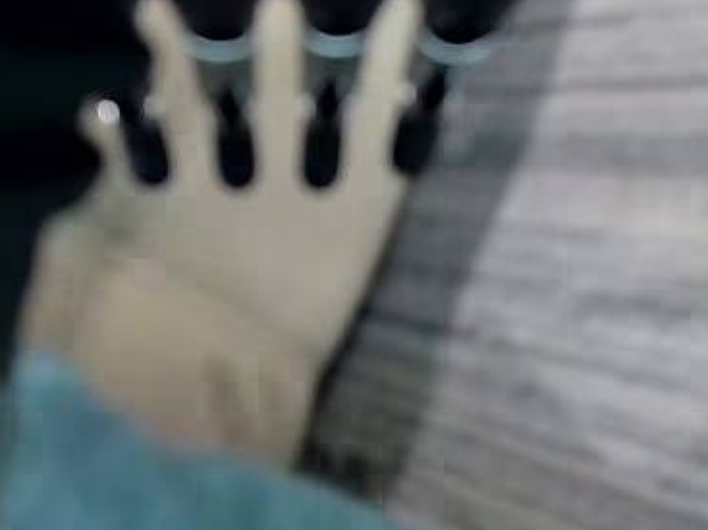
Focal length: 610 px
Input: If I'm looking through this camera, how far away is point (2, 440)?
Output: Approx. 9.7cm
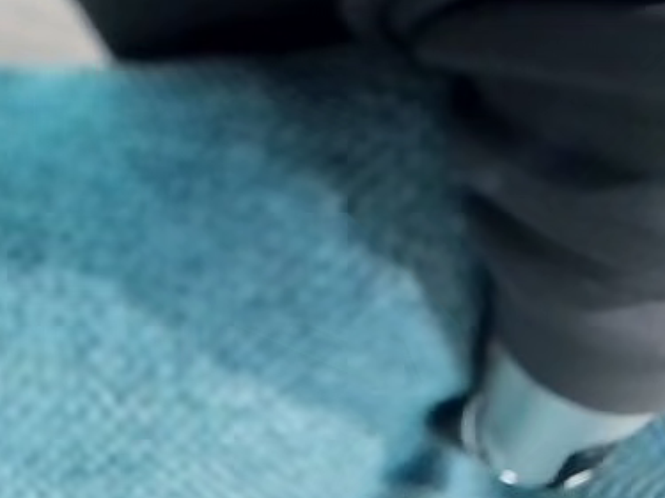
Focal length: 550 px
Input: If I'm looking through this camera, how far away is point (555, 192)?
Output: Approx. 6.9cm
